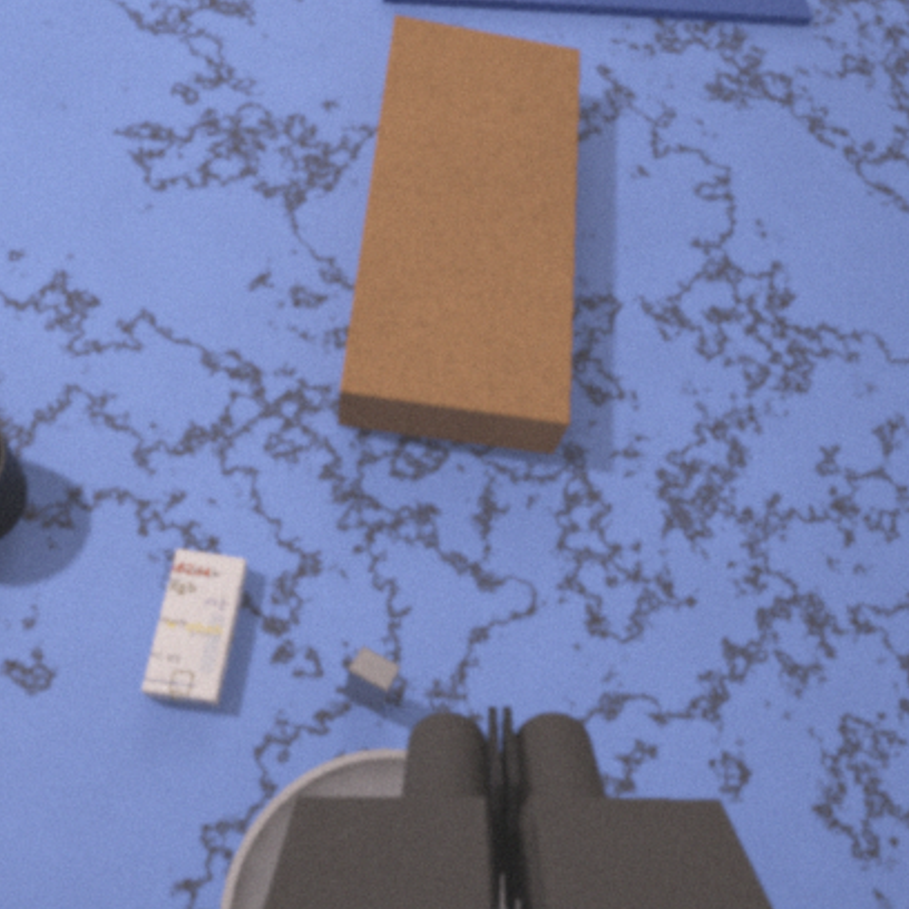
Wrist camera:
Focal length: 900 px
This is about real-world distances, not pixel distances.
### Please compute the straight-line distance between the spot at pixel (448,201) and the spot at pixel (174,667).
27.7 cm

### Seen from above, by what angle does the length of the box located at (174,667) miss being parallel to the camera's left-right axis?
84°

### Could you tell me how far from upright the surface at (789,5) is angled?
88°

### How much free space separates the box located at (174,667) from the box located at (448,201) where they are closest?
8.7 cm

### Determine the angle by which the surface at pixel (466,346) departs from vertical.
90°

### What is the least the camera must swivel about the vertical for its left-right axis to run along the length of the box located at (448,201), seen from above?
86°

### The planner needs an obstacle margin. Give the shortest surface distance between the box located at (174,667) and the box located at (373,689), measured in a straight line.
5.4 cm

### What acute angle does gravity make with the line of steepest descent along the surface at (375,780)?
28°

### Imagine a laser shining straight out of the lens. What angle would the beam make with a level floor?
62°

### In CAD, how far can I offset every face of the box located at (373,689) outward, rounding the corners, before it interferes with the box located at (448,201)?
12.6 cm

